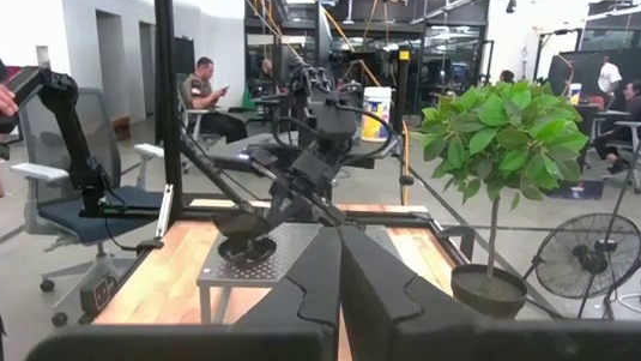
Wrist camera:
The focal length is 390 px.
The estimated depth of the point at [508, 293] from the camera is 63 cm.
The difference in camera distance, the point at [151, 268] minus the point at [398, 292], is 75 cm.
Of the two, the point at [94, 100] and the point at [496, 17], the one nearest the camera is the point at [94, 100].
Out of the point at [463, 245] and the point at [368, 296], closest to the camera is the point at [368, 296].
